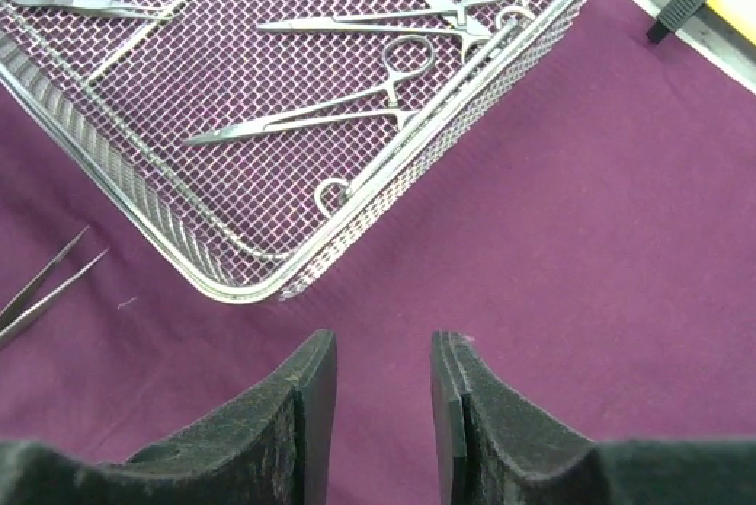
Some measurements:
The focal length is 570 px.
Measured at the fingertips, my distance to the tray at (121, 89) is 0.253 m.
